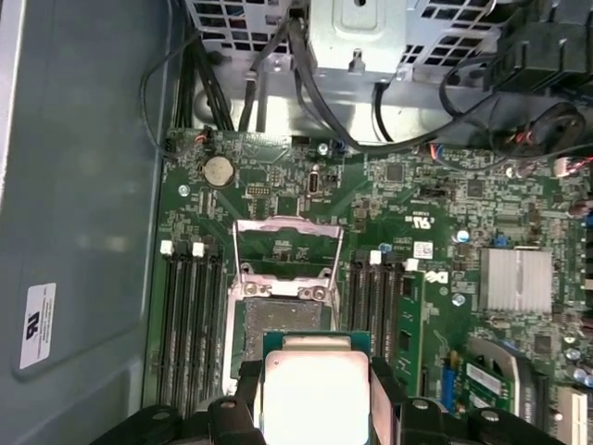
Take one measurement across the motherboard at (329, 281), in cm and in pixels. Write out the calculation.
True span ≈ 30.0 cm
Opposite edges: (154, 269), (585, 300)
Span in pixels = √((585 - 154)² + (300 - 269)²) = 432 px
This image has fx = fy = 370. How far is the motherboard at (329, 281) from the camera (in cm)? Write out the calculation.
Distance from the camera = focal length · true span / span in pixels = 370 · 30.0 / 432 = 25.7 cm
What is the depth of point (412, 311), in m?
0.23
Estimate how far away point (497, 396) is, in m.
0.19
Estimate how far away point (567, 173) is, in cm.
25.6
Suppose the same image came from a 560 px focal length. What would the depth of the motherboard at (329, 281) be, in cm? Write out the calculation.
Distance from the camera = focal length · true span / span in pixels = 560 · 30.0 / 432 = 38.9 cm
